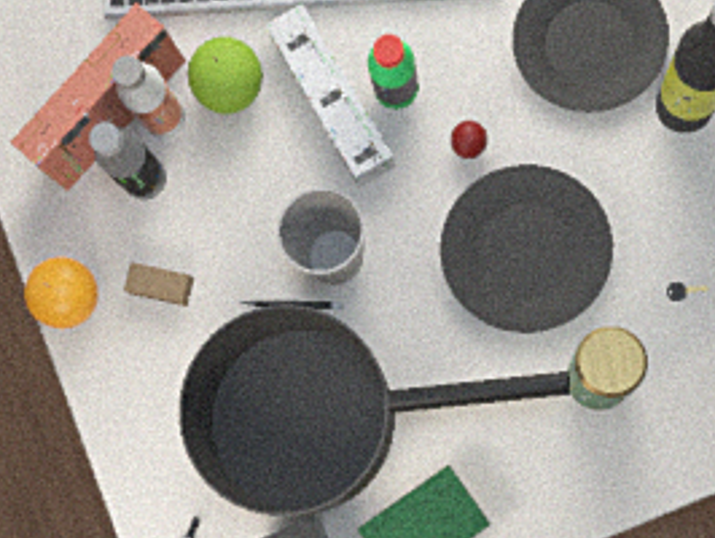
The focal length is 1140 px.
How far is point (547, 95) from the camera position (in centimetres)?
120.1

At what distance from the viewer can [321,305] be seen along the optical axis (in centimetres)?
118.6

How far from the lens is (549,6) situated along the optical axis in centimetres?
122.9

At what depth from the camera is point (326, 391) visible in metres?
1.170

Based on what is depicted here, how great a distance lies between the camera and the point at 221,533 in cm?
115.3
